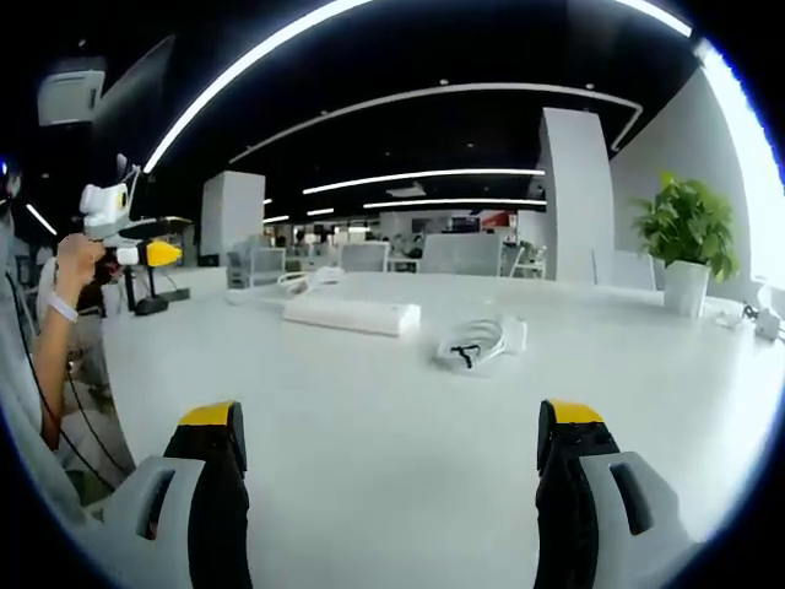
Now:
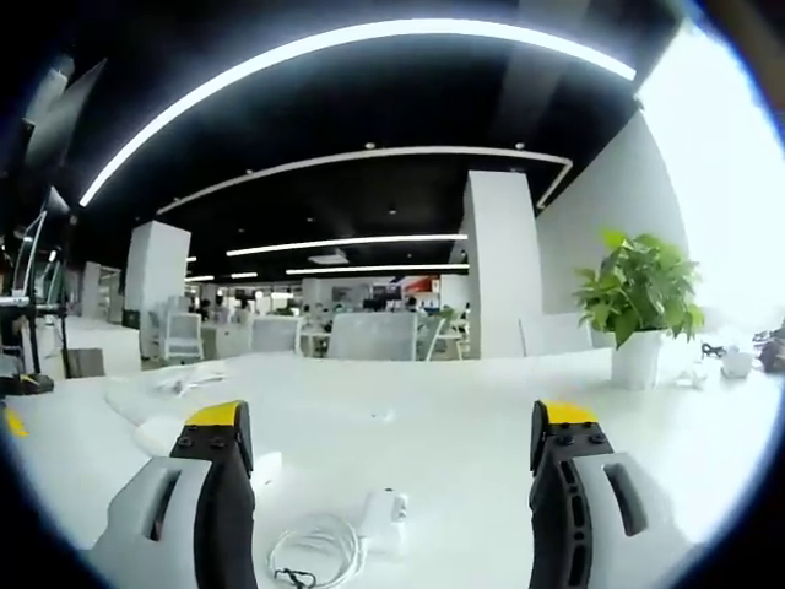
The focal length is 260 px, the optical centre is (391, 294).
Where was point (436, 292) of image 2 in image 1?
[513, 227]
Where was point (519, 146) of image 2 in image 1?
[590, 87]
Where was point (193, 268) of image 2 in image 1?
[269, 209]
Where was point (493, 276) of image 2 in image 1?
[569, 214]
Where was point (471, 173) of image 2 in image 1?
[545, 110]
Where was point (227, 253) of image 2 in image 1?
[304, 191]
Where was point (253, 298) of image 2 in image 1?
[332, 232]
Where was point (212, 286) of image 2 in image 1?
[288, 226]
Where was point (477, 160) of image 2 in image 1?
[551, 97]
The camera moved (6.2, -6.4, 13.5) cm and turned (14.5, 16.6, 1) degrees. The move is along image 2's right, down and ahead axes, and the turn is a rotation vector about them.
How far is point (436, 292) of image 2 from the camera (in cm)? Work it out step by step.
In image 1: (513, 227)
Lens distortion: too large to triangulate
Estimated depth ≈ 470.2 cm
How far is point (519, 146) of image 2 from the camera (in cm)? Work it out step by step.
In image 1: (590, 87)
Lens distortion: too large to triangulate
Estimated depth ≈ 208.6 cm
